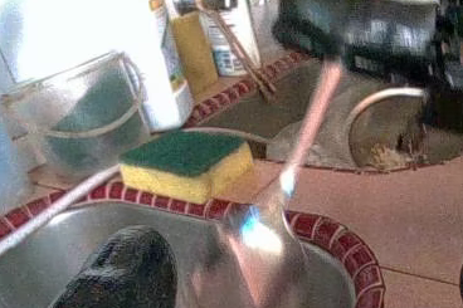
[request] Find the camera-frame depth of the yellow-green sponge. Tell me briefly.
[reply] 40.6 cm, roughly.
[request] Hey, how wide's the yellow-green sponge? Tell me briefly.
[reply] Something like 10.5 cm.
